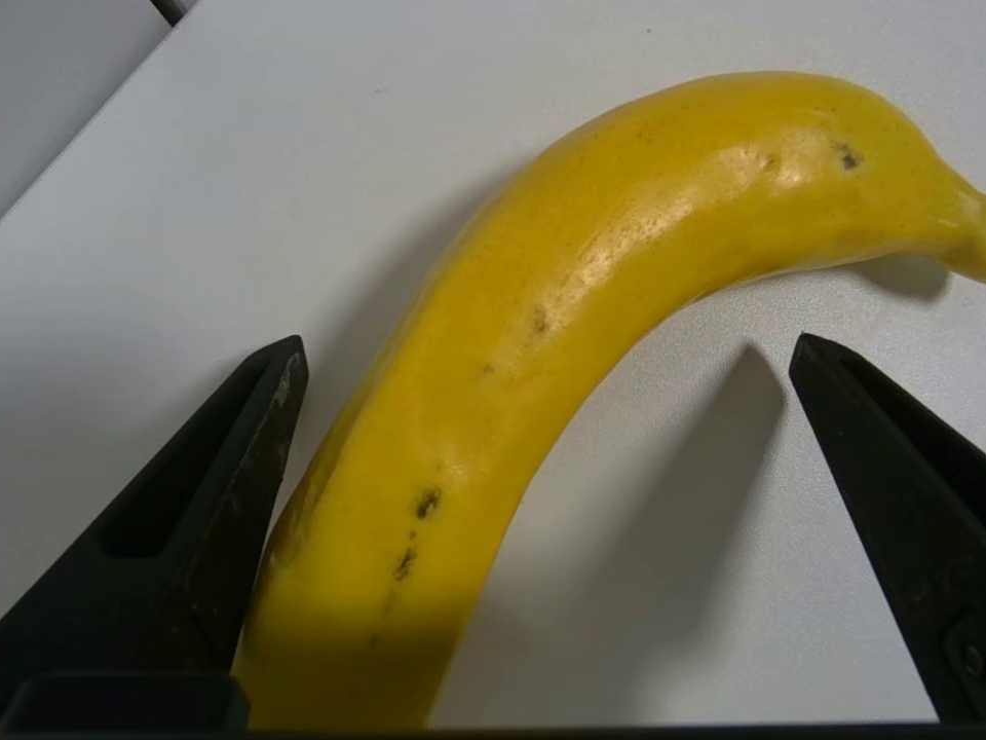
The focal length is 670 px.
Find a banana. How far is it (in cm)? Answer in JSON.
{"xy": [500, 401], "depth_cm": 9.7}
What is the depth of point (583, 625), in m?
0.136
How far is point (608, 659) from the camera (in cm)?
13.5
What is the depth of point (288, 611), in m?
0.093
